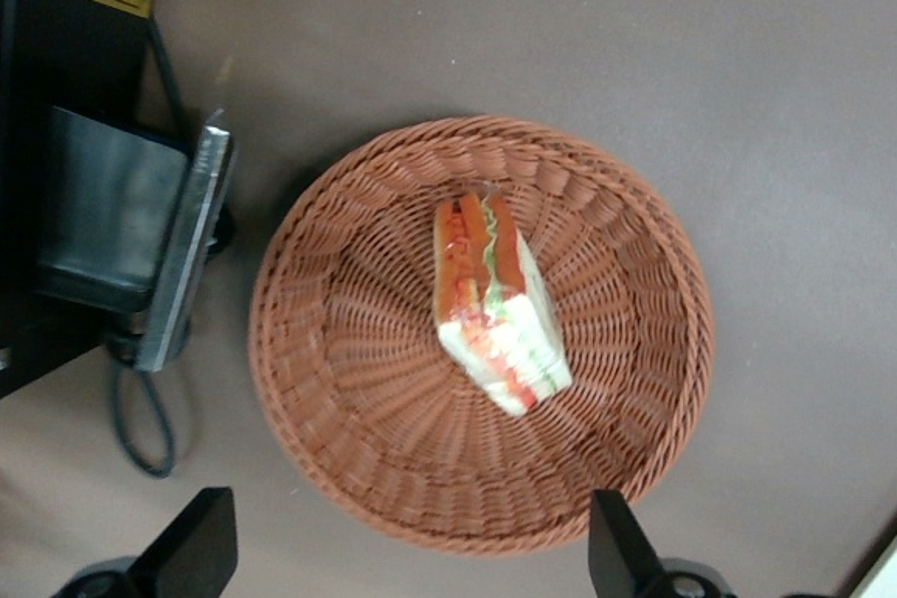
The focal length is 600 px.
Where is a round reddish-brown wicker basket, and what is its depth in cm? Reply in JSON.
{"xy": [384, 421], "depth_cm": 44.7}
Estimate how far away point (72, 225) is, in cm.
35.2
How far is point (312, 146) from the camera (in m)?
0.406
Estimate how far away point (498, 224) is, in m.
0.346
